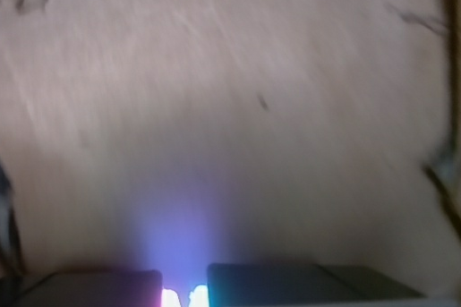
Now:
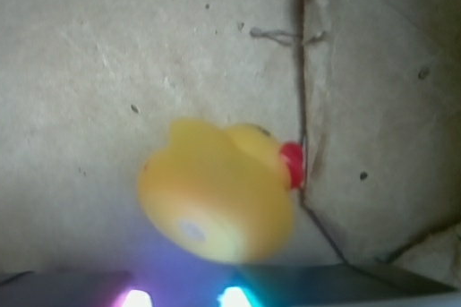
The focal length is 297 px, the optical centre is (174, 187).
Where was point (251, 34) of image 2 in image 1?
[402, 18]
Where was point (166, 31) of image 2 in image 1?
[304, 13]
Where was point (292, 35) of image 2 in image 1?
[444, 25]
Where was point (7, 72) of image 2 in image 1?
[116, 67]
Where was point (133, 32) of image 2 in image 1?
[266, 15]
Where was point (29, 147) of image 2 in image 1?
[144, 153]
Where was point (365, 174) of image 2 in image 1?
out of view
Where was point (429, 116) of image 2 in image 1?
out of view
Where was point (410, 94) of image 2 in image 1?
out of view
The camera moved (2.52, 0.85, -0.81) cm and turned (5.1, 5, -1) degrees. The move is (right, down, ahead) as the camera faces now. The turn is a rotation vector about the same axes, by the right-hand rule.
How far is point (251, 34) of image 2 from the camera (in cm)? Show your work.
Same point in image 1: (402, 18)
Lens distortion: too large to triangulate
Estimated depth ≈ 7.4 cm
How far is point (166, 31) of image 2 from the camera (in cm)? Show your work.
Same point in image 1: (304, 13)
Lens distortion: too large to triangulate
Estimated depth ≈ 7.4 cm
